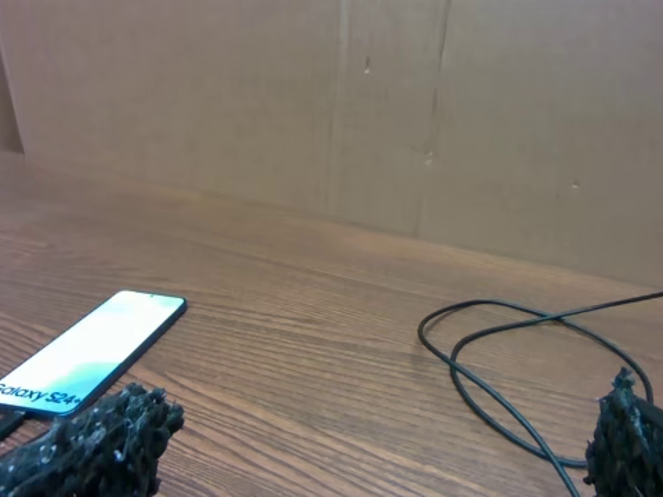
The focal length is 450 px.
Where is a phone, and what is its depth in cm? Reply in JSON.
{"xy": [58, 381], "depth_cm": 33.4}
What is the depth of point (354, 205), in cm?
68.3
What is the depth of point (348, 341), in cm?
42.3
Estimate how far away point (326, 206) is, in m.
0.700
